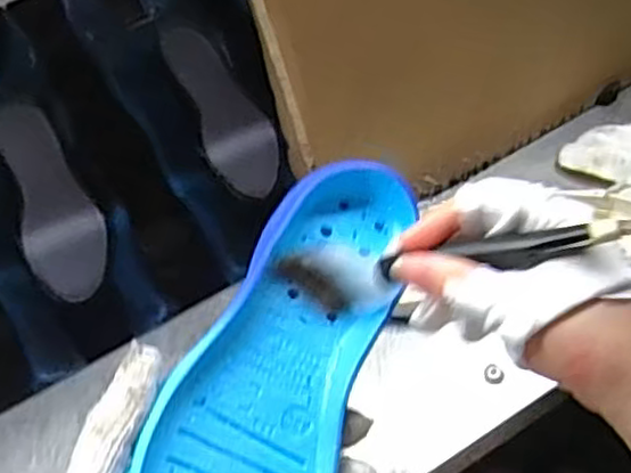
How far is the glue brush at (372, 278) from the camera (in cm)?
34.6
